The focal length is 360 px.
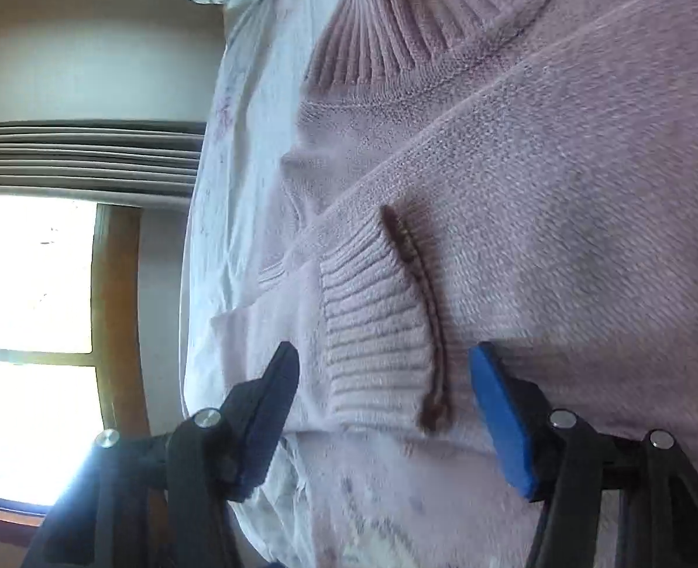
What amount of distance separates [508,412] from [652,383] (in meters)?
0.046

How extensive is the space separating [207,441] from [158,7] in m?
2.160

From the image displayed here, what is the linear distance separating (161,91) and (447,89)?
1628 mm

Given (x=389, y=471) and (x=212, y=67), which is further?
(x=212, y=67)

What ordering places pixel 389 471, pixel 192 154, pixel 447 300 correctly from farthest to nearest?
pixel 192 154, pixel 389 471, pixel 447 300

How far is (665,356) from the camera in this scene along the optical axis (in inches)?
2.66

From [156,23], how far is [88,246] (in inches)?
46.20

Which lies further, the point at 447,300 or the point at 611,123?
the point at 447,300

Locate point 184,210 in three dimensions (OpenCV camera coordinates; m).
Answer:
(-0.613, -0.260, 1.209)

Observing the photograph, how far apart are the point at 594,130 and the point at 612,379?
75 millimetres

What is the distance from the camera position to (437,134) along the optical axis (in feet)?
0.440

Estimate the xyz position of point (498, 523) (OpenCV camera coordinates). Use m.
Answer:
(0.063, 0.109, 0.125)

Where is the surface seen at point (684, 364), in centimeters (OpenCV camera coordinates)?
(8.8, 2.4, 6.2)

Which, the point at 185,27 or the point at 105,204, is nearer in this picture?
the point at 105,204

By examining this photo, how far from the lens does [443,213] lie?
0.451 ft

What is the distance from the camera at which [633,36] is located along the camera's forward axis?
2.43 inches

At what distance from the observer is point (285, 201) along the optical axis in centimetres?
28.5

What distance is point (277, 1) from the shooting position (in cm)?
39.3

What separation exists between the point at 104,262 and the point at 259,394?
4.590 ft

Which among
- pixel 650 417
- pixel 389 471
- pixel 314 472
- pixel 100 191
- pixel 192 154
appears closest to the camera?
pixel 650 417

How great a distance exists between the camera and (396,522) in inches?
7.58

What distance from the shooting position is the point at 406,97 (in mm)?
145

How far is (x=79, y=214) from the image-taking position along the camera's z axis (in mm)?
1144
